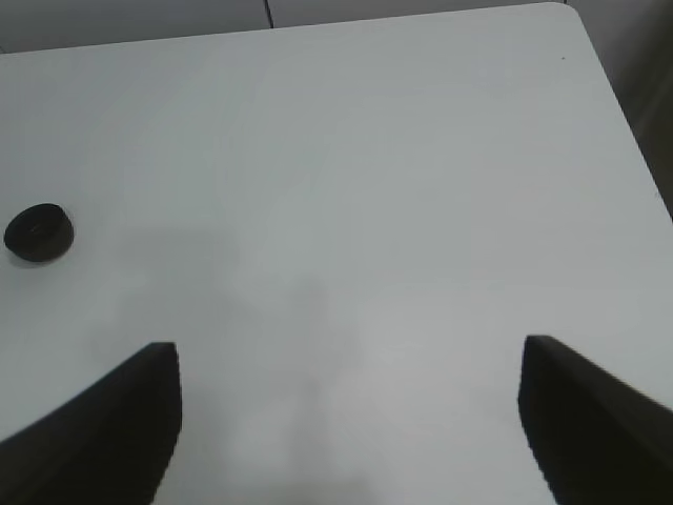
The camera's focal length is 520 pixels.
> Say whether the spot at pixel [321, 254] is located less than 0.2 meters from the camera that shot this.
No.
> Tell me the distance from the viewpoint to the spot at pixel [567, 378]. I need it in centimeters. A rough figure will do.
10
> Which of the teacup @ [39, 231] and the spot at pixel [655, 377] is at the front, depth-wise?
spot at pixel [655, 377]
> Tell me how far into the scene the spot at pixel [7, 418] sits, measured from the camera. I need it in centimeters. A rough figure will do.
36
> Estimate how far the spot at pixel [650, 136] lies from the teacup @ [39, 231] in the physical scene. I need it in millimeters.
806
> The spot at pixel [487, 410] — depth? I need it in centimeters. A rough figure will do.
34
